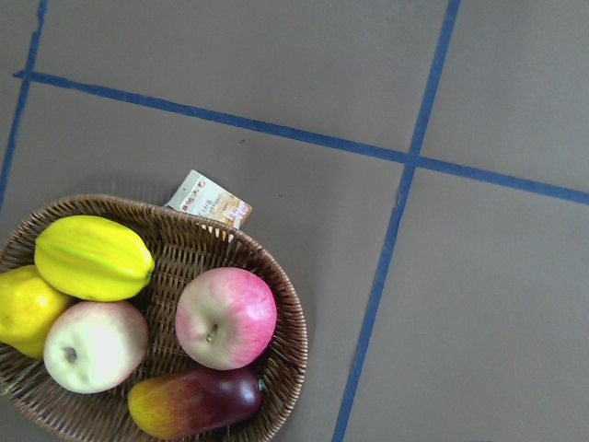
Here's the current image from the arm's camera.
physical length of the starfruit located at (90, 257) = 10.3 centimetres.
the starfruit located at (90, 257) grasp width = 7.2 centimetres.
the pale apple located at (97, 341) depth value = 34.8 centimetres.
